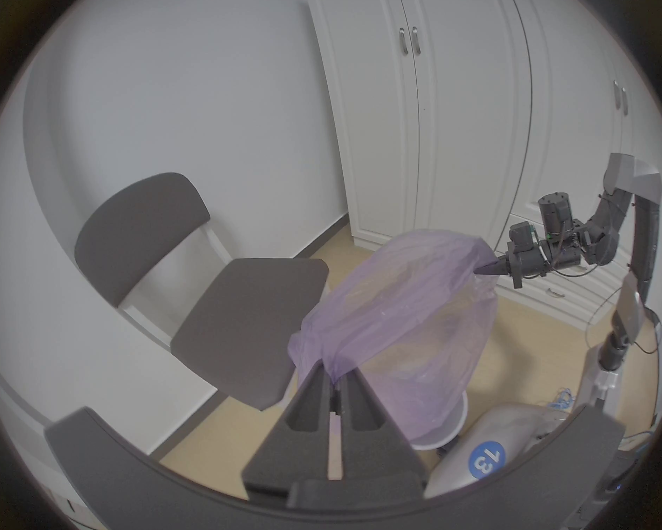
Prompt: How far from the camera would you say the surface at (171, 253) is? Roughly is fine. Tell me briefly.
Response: Maybe 560mm.

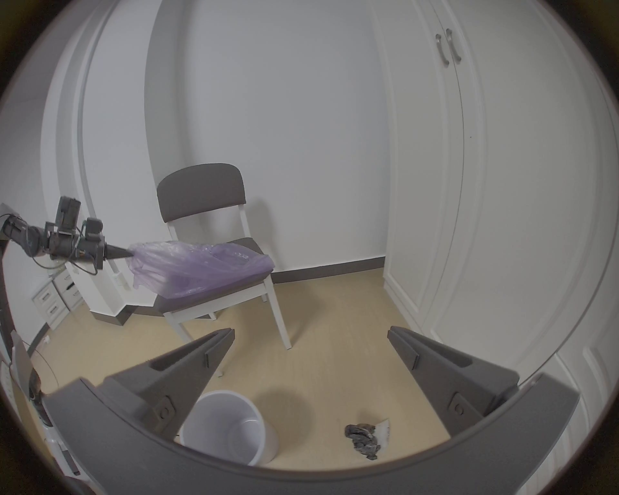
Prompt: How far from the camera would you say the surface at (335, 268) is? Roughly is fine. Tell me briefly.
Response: Maybe 1127mm.

